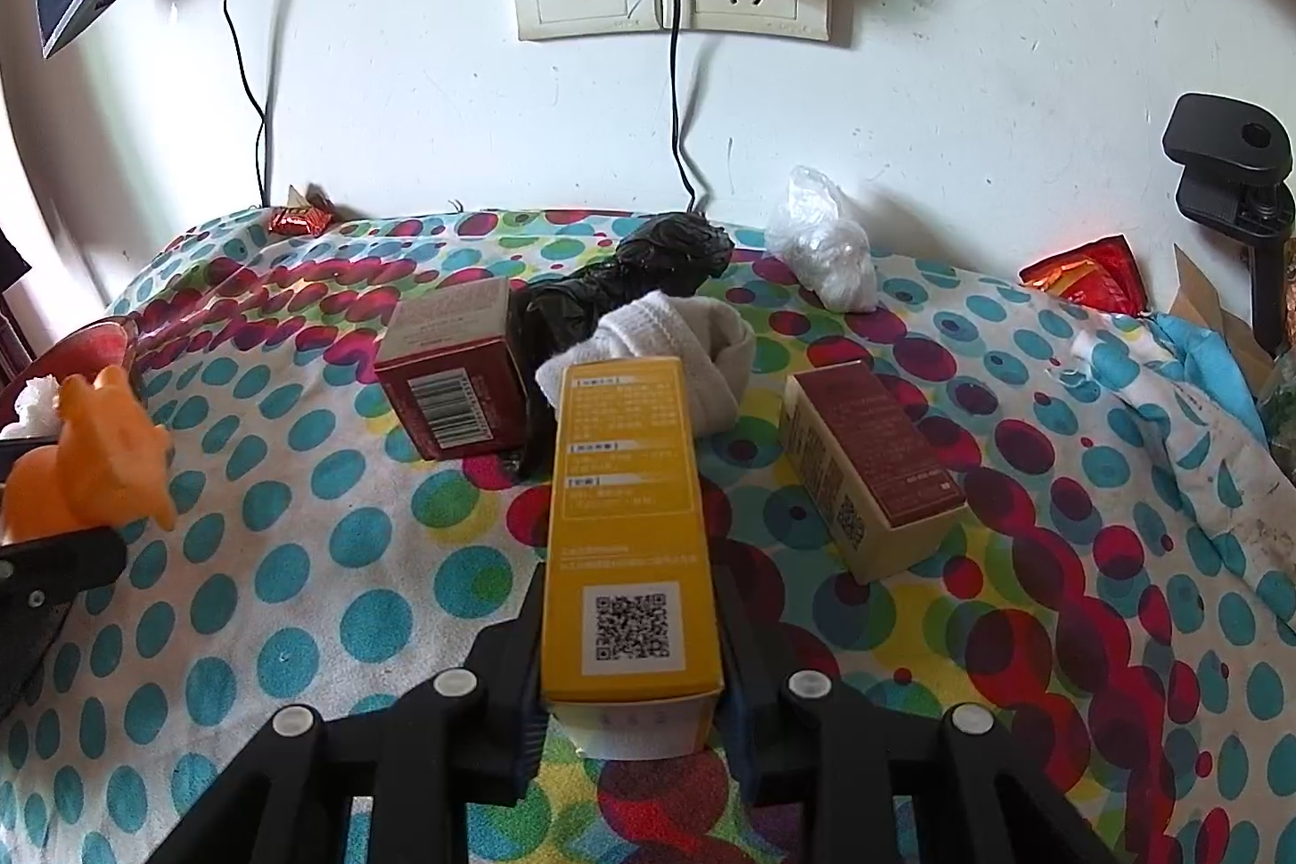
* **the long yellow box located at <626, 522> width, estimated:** 3.0 cm
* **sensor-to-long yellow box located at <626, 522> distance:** 10.3 cm
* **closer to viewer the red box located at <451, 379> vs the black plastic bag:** The red box
